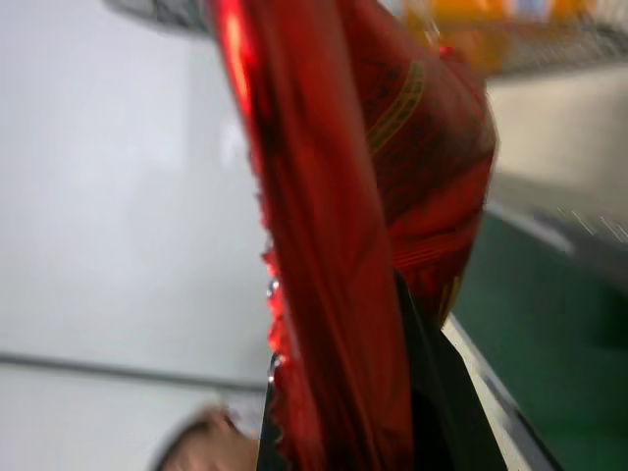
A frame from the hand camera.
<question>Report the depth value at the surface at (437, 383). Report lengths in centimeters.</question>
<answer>approx. 6.3 centimeters</answer>
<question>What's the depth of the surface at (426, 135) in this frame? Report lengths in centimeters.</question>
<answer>approx. 8.4 centimeters</answer>
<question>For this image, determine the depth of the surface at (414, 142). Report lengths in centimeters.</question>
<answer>approx. 8.4 centimeters</answer>
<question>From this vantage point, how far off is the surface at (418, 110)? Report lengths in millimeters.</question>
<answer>approx. 80 millimeters</answer>
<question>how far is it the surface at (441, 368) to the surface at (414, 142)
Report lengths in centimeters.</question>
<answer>approx. 4.6 centimeters</answer>
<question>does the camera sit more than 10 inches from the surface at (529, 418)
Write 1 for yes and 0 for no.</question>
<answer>0</answer>
